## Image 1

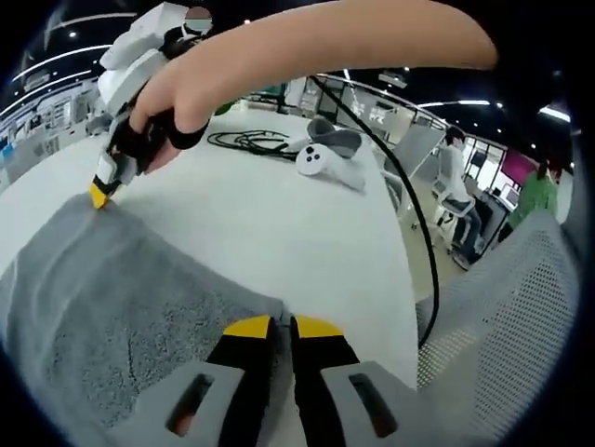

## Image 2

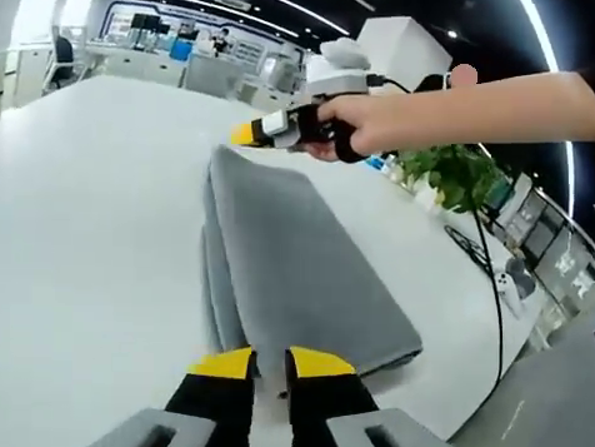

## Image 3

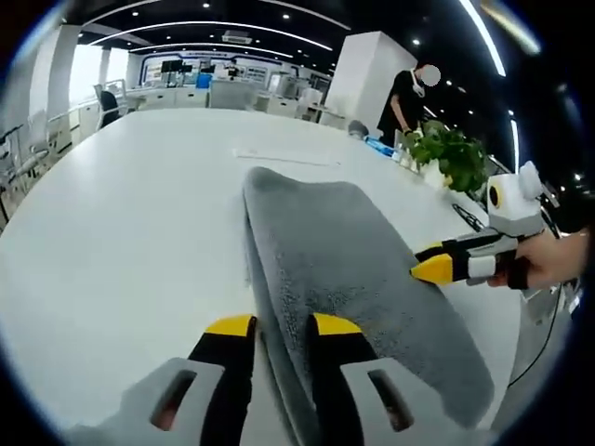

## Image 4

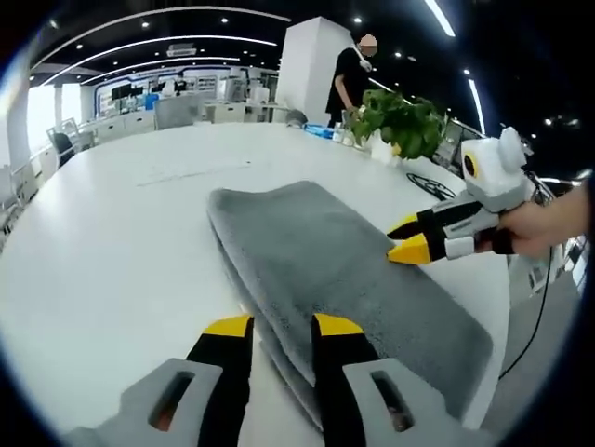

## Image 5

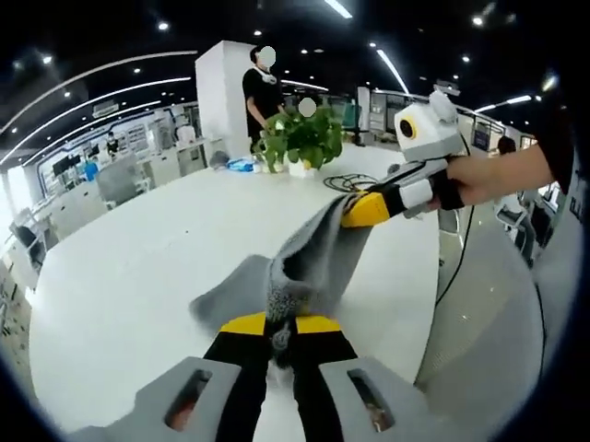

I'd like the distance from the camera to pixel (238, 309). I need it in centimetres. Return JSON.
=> {"estimate_cm": 28.5}
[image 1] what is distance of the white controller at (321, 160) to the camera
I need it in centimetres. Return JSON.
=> {"estimate_cm": 33.2}
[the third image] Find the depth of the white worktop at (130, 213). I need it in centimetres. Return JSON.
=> {"estimate_cm": 15.7}
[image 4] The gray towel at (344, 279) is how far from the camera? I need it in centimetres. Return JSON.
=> {"estimate_cm": 15.5}
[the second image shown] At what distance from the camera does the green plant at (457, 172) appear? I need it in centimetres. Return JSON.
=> {"estimate_cm": 74.3}
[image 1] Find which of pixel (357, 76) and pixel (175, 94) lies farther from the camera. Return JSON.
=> {"estimate": "pixel (357, 76)"}
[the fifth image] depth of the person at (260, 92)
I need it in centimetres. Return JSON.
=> {"estimate_cm": 140.7}
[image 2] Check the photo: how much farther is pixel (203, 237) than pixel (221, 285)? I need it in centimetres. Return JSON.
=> {"estimate_cm": 5.0}
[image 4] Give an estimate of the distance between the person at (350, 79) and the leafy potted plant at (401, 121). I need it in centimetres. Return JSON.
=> {"estimate_cm": 112.6}
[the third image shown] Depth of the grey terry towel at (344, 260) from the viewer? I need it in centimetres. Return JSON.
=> {"estimate_cm": 16.3}
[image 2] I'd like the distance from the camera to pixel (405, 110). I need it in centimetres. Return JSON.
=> {"estimate_cm": 22.1}
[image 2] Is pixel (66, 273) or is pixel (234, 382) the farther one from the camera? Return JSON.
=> {"estimate": "pixel (66, 273)"}
